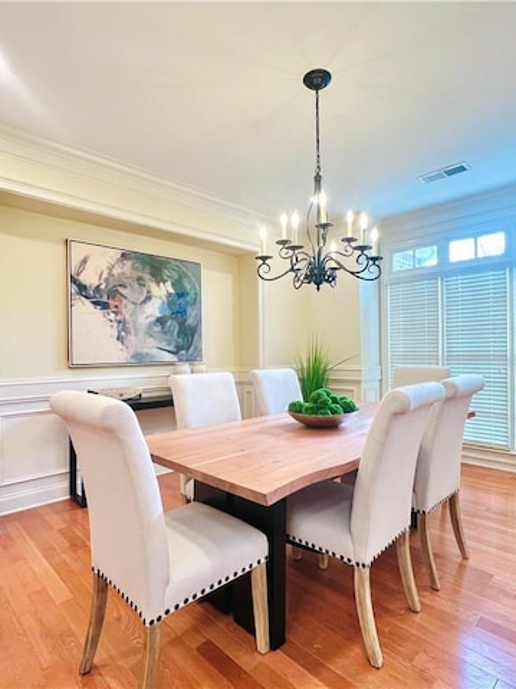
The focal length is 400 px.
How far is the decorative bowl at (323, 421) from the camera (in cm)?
209.6
